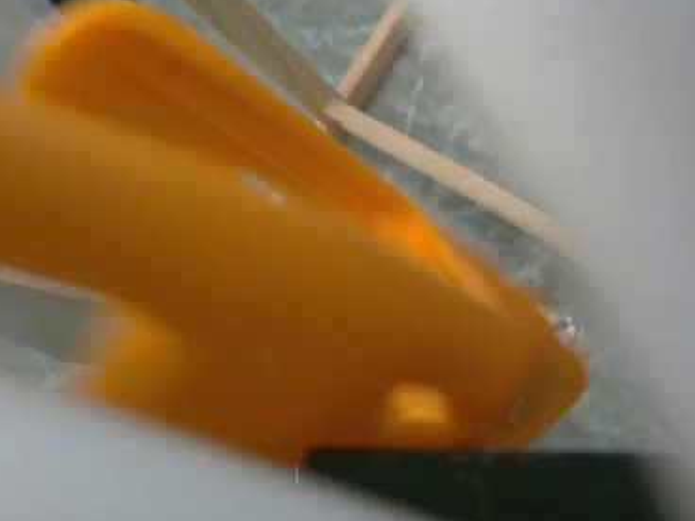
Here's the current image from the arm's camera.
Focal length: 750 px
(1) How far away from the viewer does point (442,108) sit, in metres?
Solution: 0.519 metres
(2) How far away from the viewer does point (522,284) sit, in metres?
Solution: 0.477 metres
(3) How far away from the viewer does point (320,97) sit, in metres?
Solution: 0.530 metres
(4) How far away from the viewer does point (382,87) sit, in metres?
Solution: 0.538 metres
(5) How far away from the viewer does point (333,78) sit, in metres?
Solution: 0.557 metres
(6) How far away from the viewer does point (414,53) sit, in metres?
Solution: 0.535 metres
